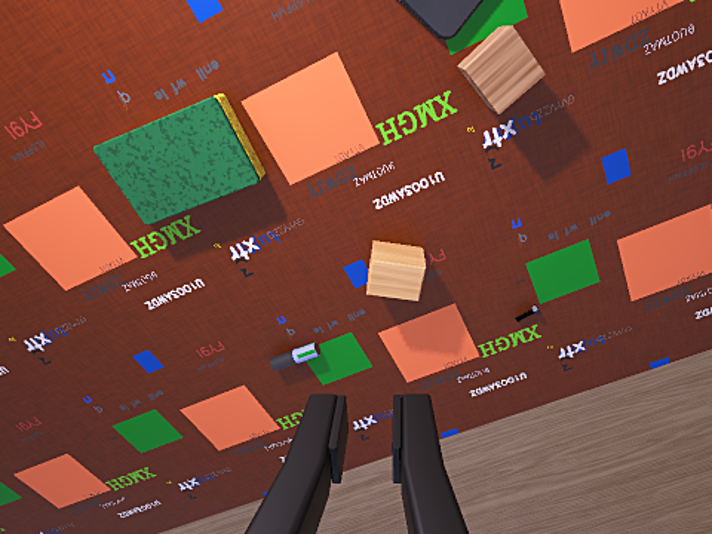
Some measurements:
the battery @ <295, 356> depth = 44.7 cm
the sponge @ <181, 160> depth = 34.9 cm
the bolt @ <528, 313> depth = 41.5 cm
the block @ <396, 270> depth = 36.3 cm
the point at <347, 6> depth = 31.3 cm
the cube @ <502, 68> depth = 28.8 cm
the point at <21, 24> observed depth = 33.6 cm
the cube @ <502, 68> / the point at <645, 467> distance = 170.7 cm
